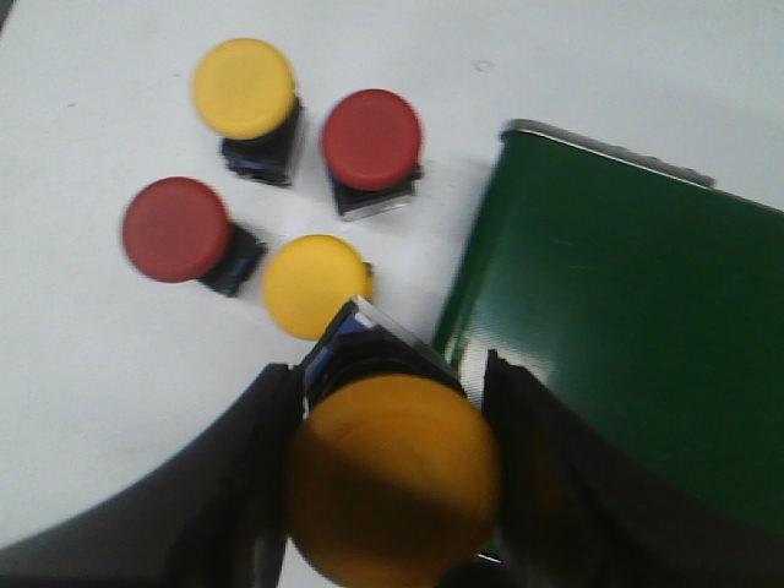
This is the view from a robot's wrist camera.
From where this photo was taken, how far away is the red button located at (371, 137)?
22.3 cm.

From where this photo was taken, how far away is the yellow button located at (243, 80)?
22.4 cm.

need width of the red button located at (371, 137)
3.6 cm.

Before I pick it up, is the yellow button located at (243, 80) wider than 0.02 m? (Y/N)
Y.

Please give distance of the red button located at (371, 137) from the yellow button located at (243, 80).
5.2 cm.

